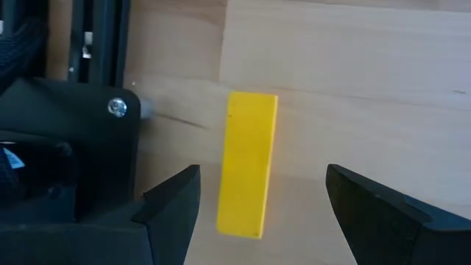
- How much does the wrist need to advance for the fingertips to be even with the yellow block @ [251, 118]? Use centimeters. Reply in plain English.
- For the fingertips to be even with the yellow block @ [251, 118], the arm must advance 3.1 cm.
